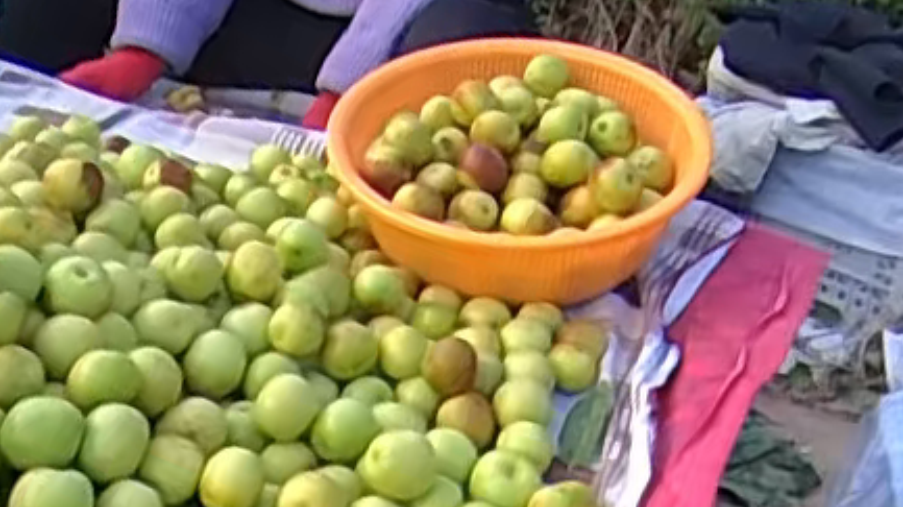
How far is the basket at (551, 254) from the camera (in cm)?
84.2
